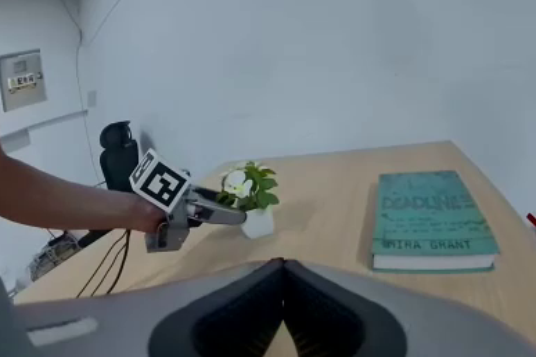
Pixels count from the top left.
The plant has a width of 9.8 cm.
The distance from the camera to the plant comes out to 35.9 cm.
